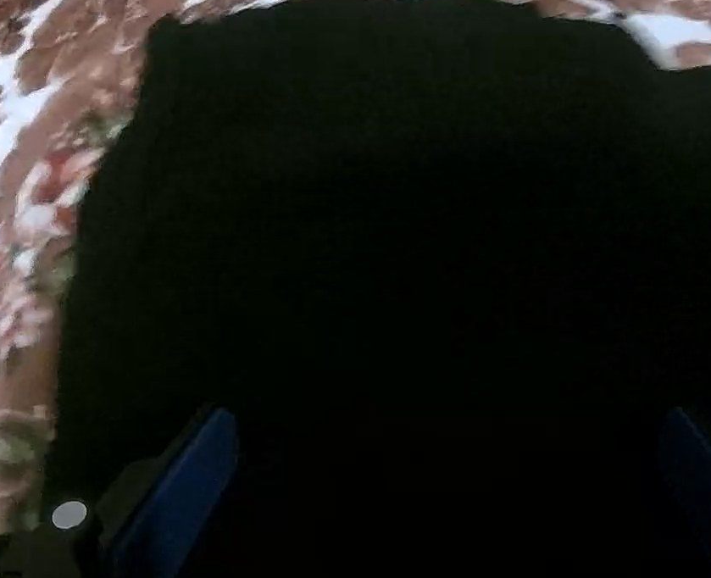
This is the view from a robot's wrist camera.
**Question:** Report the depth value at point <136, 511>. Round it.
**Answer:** ~0.08 meters

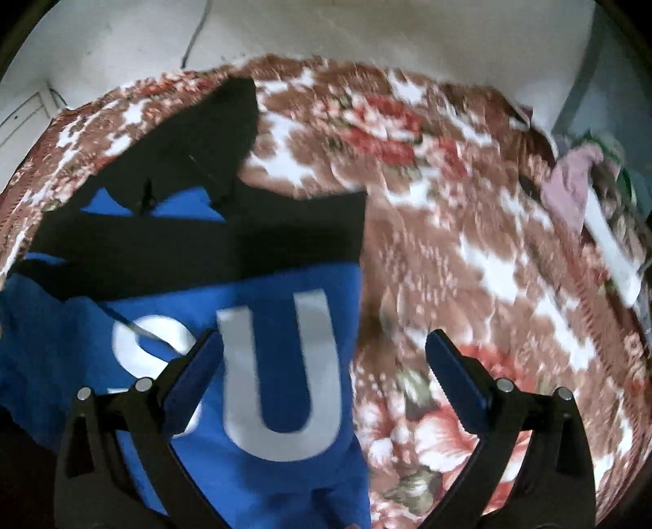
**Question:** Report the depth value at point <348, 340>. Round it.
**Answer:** ~0.15 meters

